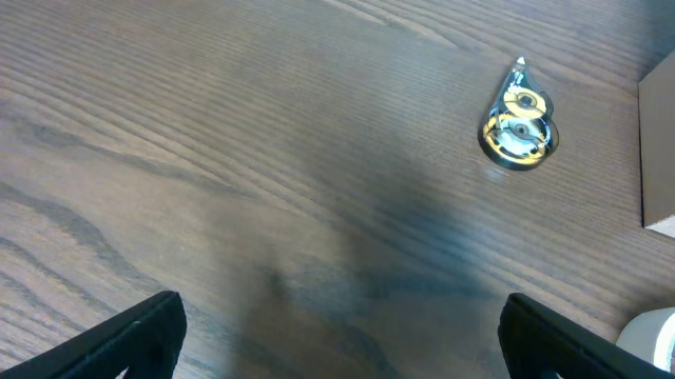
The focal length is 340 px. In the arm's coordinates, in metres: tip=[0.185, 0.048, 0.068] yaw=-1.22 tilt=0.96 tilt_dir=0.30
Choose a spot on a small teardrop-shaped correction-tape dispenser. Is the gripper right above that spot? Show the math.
Small teardrop-shaped correction-tape dispenser: at (517, 131)
Spot straight below the gripper: (326, 339)
Gap right in the picture ≈ 0.118 m
Gap up in the picture ≈ 0.123 m
Picture right, in the arm's axes = (cos(yaw), sin(yaw)) = (cos(-1.22), sin(-1.22)) = (0.344, -0.939)
Picture up, in the arm's axes = (-sin(yaw), cos(yaw)) = (0.939, 0.344)
Move = gap right × picture right + gap up × picture up = 0.118 × (0.344, -0.939) + 0.123 × (0.939, 0.344) = (0.156, -0.068) m
Goal = tip + move = (0.185, 0.048) + (0.156, -0.068) = (0.341, -0.020) m
Length of the move = √(0.156² + (-0.068)²) = 0.170 m
Lined up (within 0.02 m)? 0.170 ≥ 0.02, so no
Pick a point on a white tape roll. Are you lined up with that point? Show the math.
White tape roll: at (645, 340)
Spot straight below the gripper: (326, 339)
Gap right in the picture ≈ 0.144 m
Gap up in the picture ≈ -0.002 m
Picture right, in the arm's axes = (cos(yaw), sin(yaw)) = (cos(-1.22), sin(-1.22)) = (0.344, -0.939)
Picture up, in the arm's axes = (-sin(yaw), cos(yaw)) = (0.939, 0.344)
Move = gap right × picture right + gap up × picture up = 0.144 × (0.344, -0.939) + (-0.002) × (0.939, 0.344) = (0.048, -0.136) m
Goal = tip + move = (0.185, 0.048) + (0.048, -0.136) = (0.233, -0.088) m
Length of the move = √(0.048² + (-0.136)²) = 0.144 m
Lined up (within 0.02 m)? 0.144 ≥ 0.02, so no
